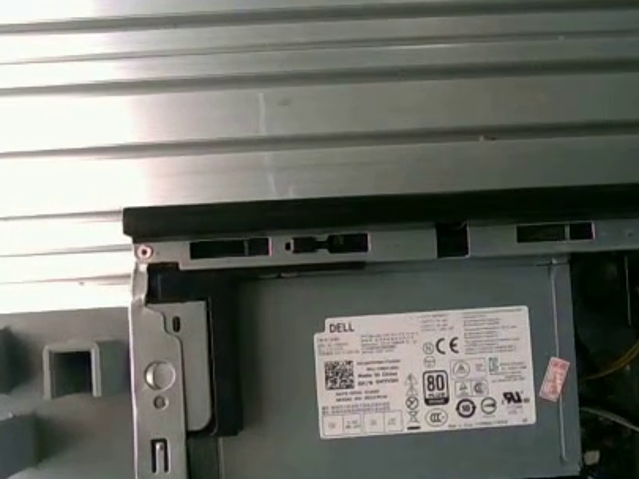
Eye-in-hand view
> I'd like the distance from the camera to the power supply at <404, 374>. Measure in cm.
21.8 cm from the camera.
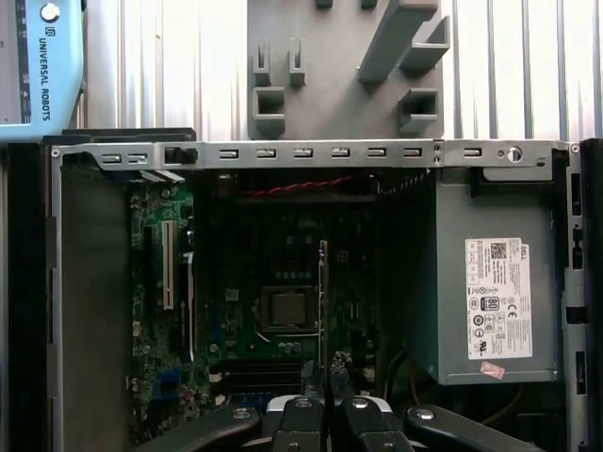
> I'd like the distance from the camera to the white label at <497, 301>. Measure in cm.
23.9 cm from the camera.
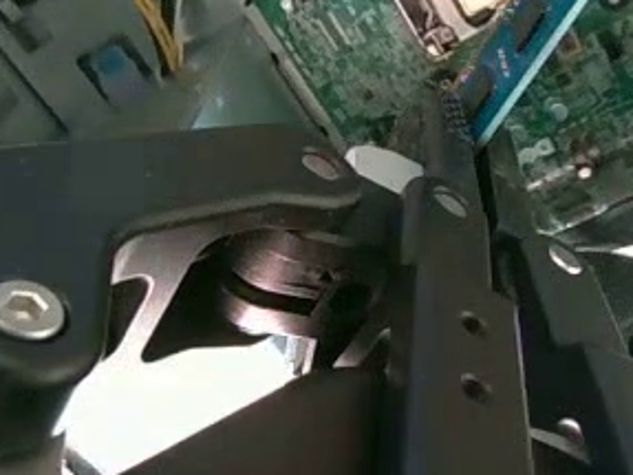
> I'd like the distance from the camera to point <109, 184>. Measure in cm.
9.6 cm from the camera.
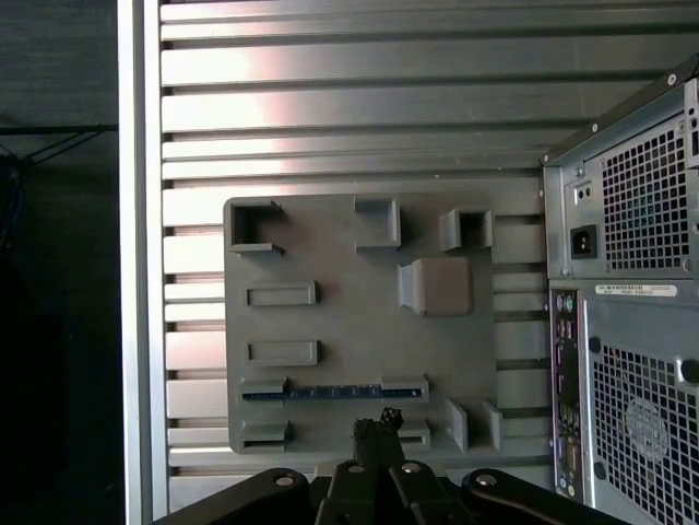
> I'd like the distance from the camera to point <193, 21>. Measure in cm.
36.8 cm from the camera.
